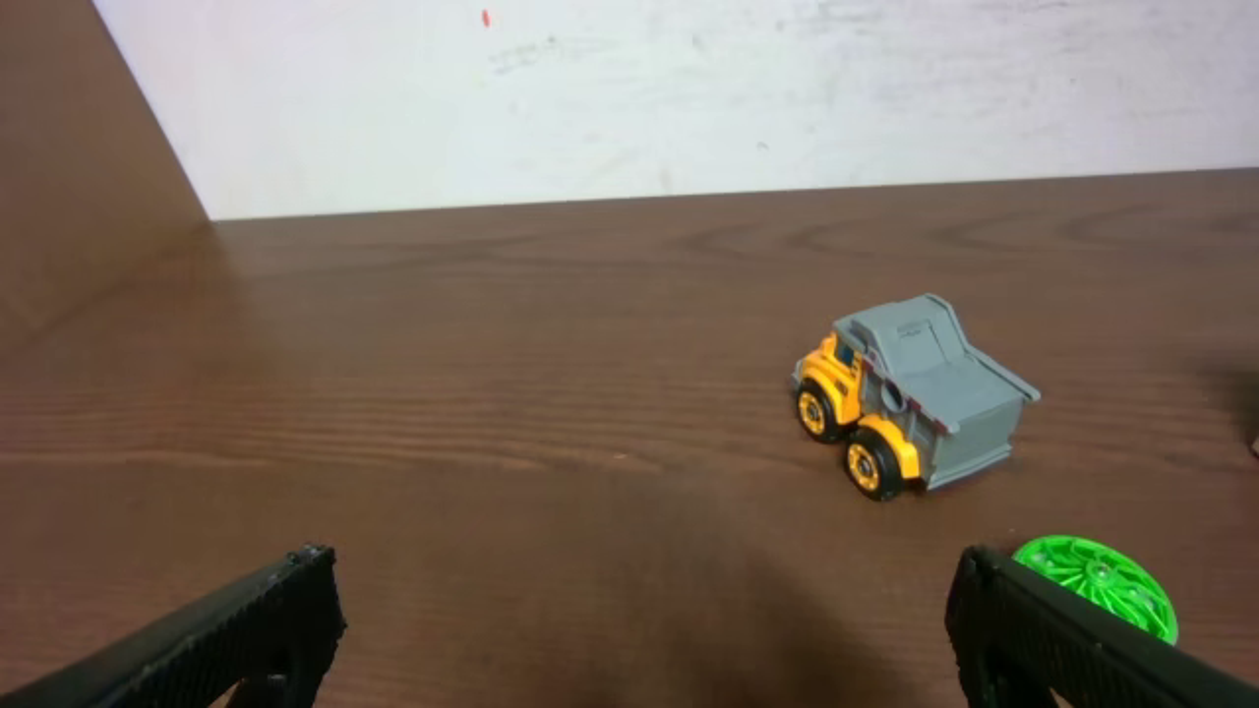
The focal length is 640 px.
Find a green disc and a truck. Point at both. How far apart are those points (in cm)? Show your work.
Green disc: pixel (1086, 567), depth ≈ 23.3 cm
Truck: pixel (907, 396), depth ≈ 26.6 cm
Offset in the image plane ≈ 8.1 cm
Depth offset = 26.6 − 23.3 = 3.3 cm
Straight-line distance = √(offset in the image plane² + depth offset²) = √(8.1² + 3.3²) = 8.7 cm
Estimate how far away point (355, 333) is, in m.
0.466
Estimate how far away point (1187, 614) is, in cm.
24.0
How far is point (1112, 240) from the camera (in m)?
0.464
